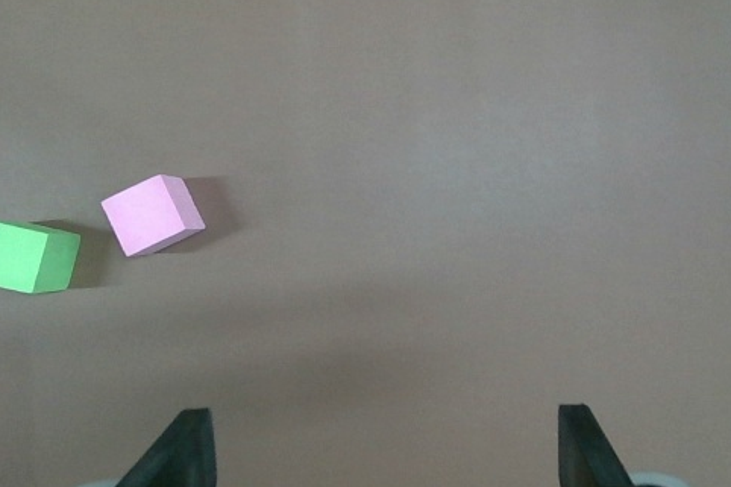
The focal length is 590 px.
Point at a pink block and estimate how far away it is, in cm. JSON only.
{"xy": [152, 214], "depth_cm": 55.9}
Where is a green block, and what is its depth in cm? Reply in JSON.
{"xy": [23, 258], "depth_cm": 55.5}
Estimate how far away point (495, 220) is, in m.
0.627
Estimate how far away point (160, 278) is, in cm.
61.7
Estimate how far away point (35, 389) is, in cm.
60.9
